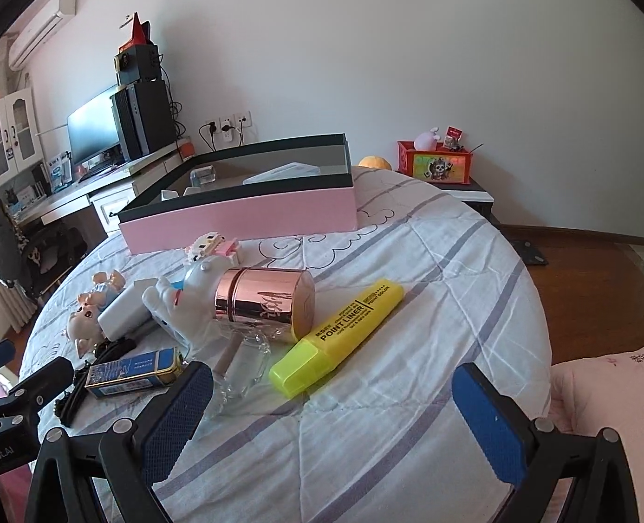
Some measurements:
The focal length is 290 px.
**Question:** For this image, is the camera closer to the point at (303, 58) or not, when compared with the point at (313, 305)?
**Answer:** Nope.

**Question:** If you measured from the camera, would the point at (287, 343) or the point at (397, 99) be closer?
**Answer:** The point at (287, 343).

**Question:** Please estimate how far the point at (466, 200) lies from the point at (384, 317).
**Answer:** 113.7 cm.

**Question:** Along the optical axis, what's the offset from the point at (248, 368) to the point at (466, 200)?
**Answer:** 95.2 cm.

